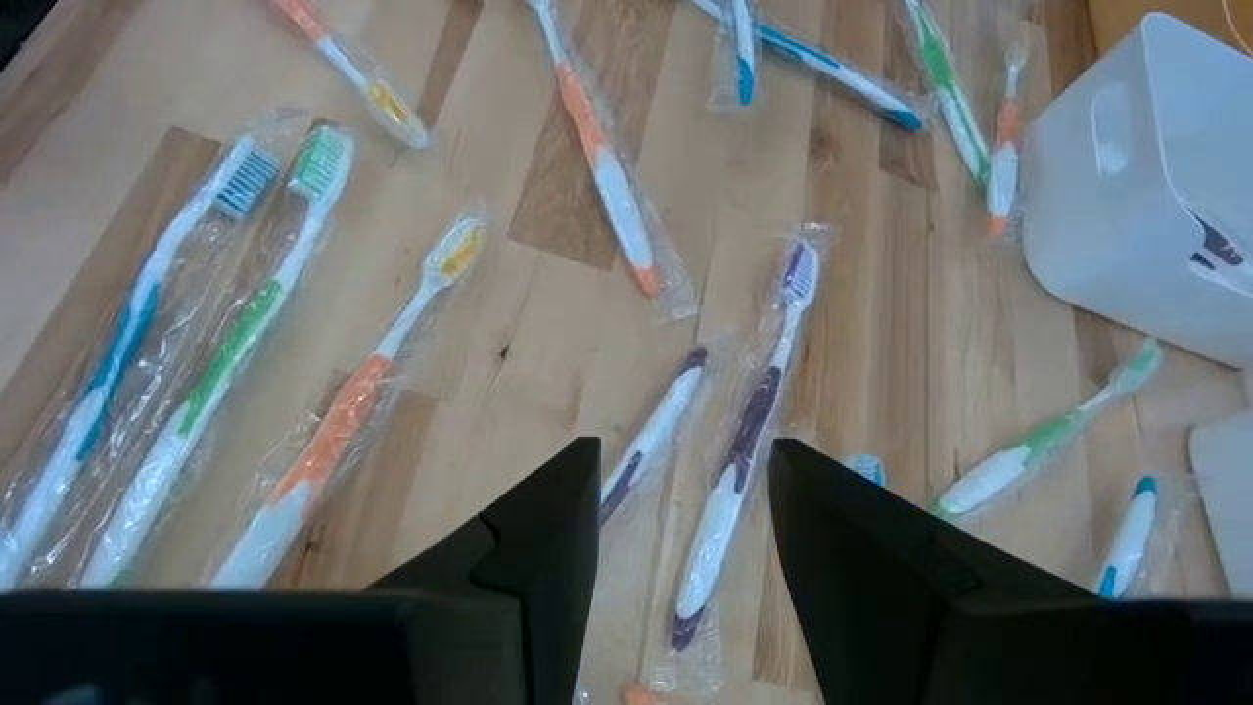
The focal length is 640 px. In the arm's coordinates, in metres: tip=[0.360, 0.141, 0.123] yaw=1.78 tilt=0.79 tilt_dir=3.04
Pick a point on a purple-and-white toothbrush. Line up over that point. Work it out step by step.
Purple-and-white toothbrush: at (741, 455)
Going straight down, the gripper lands at: (545, 540)
Offset right in the picture ≈ 0.078 m
Offset up in the picture ≈ 0.036 m
Picture right, in the arm's axes = (cos(yaw), sin(yaw)) = (cos(1.78), sin(1.78)) = (-0.208, 0.978)
Picture up, in the arm's axes = (-sin(yaw), cos(yaw)) = (-0.978, -0.208)
Move = offset right · picture right + offset up · picture up = 0.078 · (-0.208, 0.978) + 0.036 · (-0.978, -0.208) = (-0.051, 0.069) m
Target = tip + move = (0.360, 0.141) + (-0.051, 0.069) = (0.309, 0.210) m
Distance to move = √((-0.051)² + 0.069²) = 0.086 m
Lined up before the move (within 0.02 m)? 0.086 ≥ 0.02, so no
